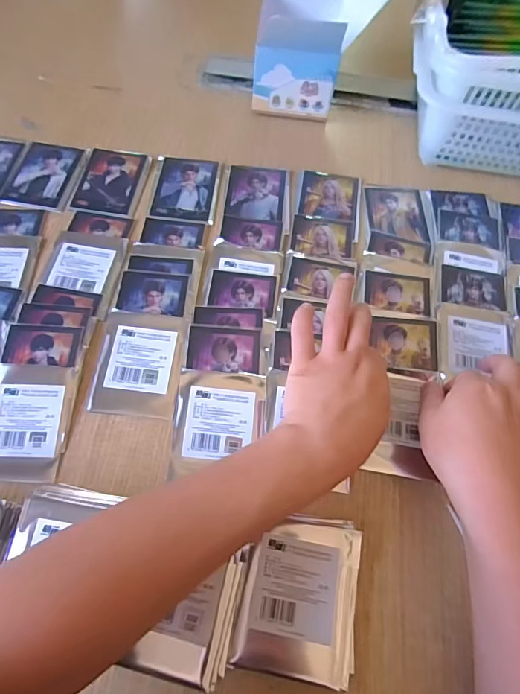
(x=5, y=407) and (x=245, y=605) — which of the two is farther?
(x=5, y=407)

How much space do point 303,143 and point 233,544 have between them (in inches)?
19.96

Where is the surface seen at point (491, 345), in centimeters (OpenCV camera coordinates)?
(23.5, -0.1, 44.2)

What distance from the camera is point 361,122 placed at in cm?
59.7

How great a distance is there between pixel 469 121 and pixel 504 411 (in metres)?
0.339

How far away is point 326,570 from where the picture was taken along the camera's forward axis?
329 mm

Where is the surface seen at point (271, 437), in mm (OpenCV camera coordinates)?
(8, 65, 309)

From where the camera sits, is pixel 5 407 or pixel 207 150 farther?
pixel 207 150

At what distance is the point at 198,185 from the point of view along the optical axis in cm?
51.7

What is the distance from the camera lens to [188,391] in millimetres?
397

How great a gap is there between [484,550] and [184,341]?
0.292 metres

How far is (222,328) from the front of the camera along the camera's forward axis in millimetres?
426

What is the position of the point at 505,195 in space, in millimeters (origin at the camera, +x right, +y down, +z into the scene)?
(308, -190, 544)

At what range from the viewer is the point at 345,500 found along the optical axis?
0.372 metres

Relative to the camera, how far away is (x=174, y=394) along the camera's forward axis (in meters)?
0.399

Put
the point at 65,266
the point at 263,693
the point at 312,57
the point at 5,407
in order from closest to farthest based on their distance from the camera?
the point at 263,693, the point at 5,407, the point at 65,266, the point at 312,57

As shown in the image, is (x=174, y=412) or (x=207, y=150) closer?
(x=174, y=412)

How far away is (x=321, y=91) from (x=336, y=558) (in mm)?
533

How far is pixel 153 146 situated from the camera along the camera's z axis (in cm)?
55.6

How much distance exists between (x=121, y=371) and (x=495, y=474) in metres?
0.317

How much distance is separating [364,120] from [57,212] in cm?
42.5

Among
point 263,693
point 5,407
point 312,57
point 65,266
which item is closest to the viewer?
point 263,693

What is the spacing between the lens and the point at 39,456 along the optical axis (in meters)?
0.371
